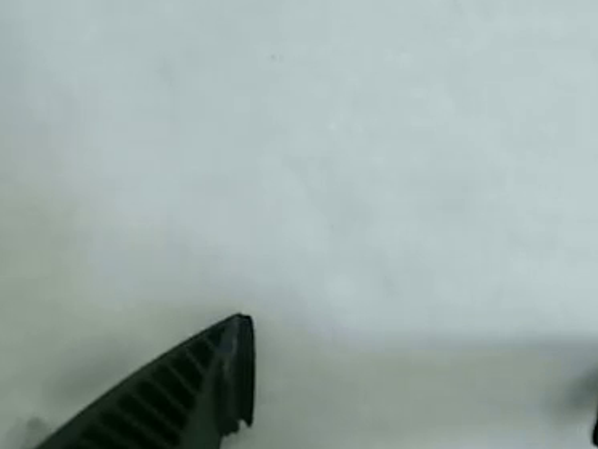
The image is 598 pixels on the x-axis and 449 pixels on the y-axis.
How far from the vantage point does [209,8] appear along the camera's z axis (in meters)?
0.118

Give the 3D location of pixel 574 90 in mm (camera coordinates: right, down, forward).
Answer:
(44, -21, 116)

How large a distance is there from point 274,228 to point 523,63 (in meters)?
0.048

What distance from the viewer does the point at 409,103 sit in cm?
11.8

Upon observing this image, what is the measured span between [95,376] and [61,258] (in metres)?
0.022

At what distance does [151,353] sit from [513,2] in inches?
3.32

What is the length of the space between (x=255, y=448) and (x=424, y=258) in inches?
1.79

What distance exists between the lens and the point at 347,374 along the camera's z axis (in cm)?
12.6

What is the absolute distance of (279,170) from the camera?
0.398ft

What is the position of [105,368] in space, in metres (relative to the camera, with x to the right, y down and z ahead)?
(-0.035, 0.026, 0.129)

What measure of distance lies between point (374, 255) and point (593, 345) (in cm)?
4.0

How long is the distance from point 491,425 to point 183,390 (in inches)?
2.19

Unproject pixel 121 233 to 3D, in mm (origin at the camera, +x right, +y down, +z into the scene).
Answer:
(-31, 2, 126)

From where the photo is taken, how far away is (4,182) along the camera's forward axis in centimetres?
12.5

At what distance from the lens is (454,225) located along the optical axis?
121 mm

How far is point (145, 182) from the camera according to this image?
0.124 m

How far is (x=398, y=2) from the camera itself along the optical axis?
0.116 meters

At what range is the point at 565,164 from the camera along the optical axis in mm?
118
